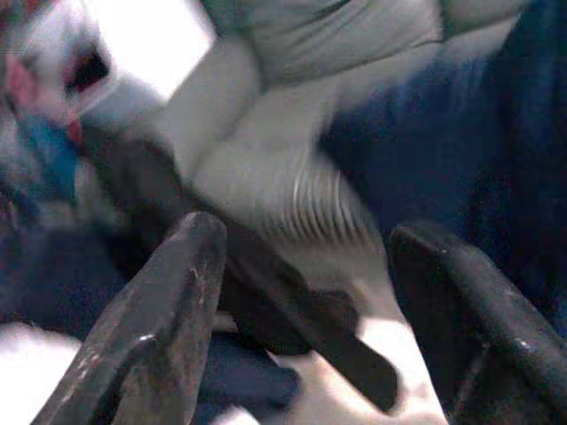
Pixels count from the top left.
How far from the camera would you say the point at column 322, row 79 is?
90.6 centimetres.
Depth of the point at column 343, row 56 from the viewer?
87.9 centimetres.
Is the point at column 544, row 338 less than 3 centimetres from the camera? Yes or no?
No.
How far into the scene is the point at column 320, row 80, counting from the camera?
91.0 centimetres.
